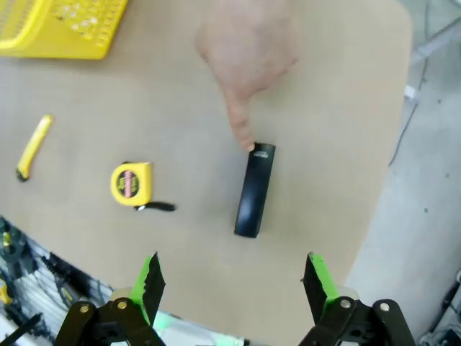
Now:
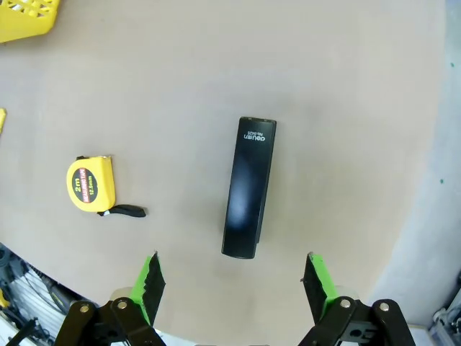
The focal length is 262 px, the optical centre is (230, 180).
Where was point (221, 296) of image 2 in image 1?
[227, 279]
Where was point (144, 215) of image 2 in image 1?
[173, 210]
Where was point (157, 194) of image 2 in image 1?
[185, 195]
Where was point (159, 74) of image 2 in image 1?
[194, 106]
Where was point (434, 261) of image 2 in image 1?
[419, 286]
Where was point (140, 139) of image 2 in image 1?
[175, 153]
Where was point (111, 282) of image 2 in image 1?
[134, 268]
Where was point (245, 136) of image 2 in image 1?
[255, 154]
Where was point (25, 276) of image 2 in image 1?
[34, 274]
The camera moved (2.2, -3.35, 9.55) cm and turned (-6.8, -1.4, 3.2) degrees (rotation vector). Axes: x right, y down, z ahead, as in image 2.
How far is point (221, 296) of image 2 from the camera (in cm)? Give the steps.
Match in image 1: (227, 279)
Lens distortion: too large to triangulate
Depth ≈ 28.0 cm
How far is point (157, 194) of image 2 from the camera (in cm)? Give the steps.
Match in image 1: (185, 195)
Lens distortion: small
With the camera's turn undone = (185, 195) rotated by (6.8, 1.4, -3.2) degrees = (192, 166)
Parallax in x = 192 - 157 = 35 px
Pixels from centre = 192 - 230 = -38 px
Depth = (focal length * move right - pixels from centre * move ahead) / parallax = (262 * 2.2 - (-38) * 9.55) / 35 = (576.4 - (-362.9)) / 35 = 939.3 / 35 = 26.8 cm
